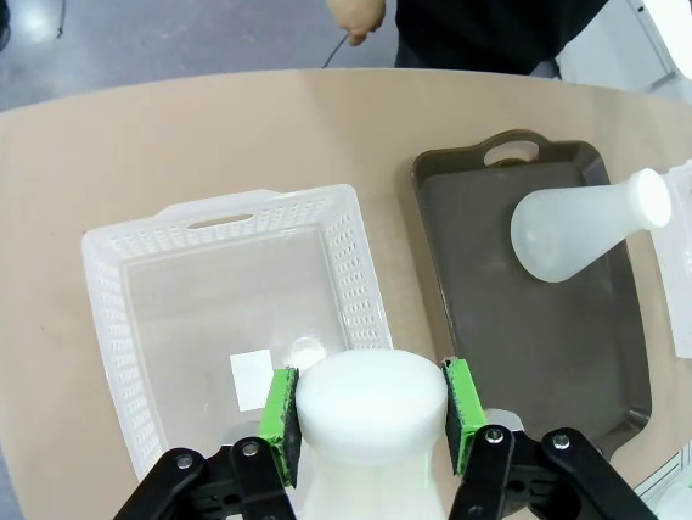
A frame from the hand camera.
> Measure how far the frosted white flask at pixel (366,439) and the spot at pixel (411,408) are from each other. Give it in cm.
1.6 centimeters
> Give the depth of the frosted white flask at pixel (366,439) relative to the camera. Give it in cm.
11.8 centimeters
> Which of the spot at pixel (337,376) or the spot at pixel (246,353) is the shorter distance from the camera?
the spot at pixel (337,376)
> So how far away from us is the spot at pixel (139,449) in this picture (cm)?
27.6 centimeters
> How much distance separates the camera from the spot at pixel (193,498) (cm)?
9.2 centimeters
